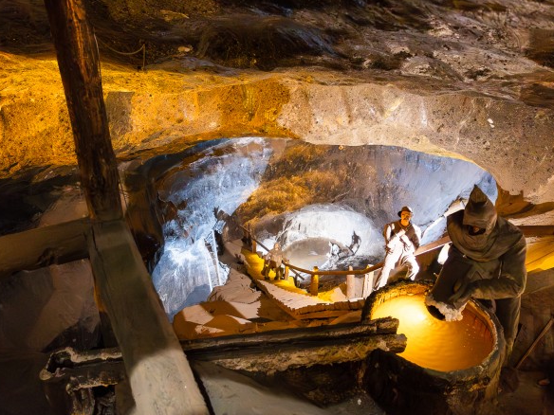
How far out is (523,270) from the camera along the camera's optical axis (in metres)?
3.26

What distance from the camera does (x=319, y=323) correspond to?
17.2 feet

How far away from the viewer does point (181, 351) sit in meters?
2.18

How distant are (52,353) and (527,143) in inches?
250

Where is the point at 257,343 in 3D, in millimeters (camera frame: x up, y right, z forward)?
(-956, -142, 2630)

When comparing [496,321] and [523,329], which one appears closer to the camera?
[496,321]

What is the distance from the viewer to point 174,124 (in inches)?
242

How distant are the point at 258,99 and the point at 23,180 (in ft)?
13.8

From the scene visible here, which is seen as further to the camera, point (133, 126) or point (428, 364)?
point (133, 126)

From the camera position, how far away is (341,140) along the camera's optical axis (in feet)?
22.2

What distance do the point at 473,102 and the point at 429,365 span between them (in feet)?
13.2

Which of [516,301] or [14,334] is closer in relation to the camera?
[516,301]

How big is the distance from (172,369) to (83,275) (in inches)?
235

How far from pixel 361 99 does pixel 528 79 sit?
270 centimetres

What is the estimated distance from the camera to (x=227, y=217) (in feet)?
49.5

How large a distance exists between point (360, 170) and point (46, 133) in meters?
12.3

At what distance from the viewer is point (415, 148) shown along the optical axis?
22.3ft

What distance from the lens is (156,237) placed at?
9.26 metres

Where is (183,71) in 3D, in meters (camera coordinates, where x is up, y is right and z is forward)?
(1.52, -1.05, 4.09)

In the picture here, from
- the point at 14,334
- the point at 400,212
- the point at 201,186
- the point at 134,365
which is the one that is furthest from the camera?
the point at 201,186

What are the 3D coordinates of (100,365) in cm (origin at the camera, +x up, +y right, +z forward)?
(-99, -111, 229)

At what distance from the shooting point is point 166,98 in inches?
234

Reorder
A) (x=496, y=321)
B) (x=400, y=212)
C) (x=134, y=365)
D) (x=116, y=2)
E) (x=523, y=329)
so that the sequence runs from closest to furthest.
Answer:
(x=134, y=365), (x=116, y=2), (x=496, y=321), (x=523, y=329), (x=400, y=212)
